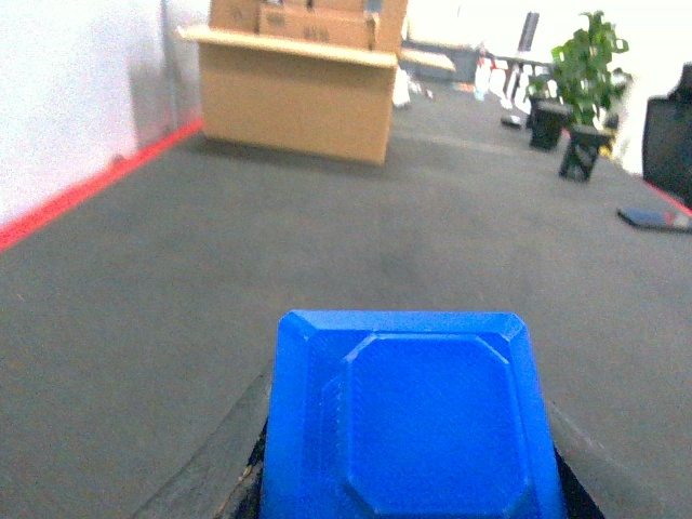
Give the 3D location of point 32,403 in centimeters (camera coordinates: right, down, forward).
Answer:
(-28.1, 11.6, 37.9)

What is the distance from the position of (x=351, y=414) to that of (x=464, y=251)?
0.698m

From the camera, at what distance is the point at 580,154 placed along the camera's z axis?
1.163m

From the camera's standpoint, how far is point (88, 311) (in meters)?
0.490

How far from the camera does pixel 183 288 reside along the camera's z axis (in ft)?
1.806

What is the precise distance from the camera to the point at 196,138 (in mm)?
1075

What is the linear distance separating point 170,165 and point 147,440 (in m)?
0.684

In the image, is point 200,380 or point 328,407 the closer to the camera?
point 328,407

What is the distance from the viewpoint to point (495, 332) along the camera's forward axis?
7.5 cm

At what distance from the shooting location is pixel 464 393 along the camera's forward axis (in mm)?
69

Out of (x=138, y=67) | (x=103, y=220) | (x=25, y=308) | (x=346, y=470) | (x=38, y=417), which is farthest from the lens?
(x=138, y=67)

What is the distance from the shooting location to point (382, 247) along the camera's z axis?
0.711 m

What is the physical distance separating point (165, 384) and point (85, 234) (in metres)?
0.347

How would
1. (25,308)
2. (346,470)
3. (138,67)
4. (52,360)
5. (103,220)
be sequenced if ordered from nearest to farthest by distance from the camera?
(346,470), (52,360), (25,308), (103,220), (138,67)

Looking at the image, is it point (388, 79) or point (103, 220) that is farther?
point (388, 79)

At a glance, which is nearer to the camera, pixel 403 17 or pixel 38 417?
pixel 38 417

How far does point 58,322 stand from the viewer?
1.543 ft

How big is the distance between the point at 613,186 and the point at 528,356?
4.363 feet

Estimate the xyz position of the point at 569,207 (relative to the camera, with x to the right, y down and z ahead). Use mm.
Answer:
(490, -148, 1003)

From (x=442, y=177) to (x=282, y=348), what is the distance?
1.046m

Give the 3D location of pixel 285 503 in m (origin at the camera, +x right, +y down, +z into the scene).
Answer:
(-0.010, 0.034, 0.064)

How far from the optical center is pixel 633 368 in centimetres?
52.5

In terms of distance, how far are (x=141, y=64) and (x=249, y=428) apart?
1.074 meters
